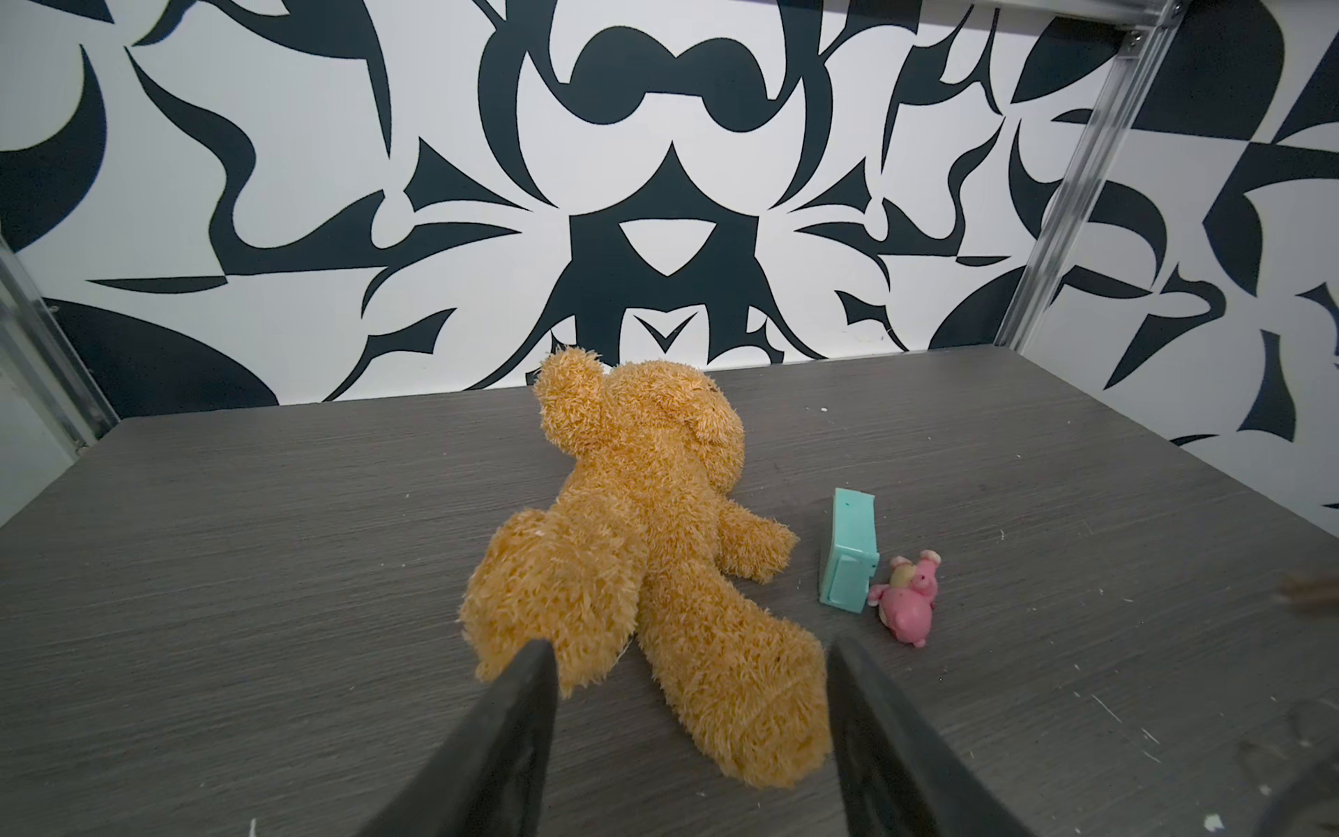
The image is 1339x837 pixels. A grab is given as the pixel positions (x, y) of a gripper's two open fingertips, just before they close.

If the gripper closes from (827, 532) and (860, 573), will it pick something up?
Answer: No

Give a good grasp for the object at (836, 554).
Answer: [[808, 511], [884, 600]]

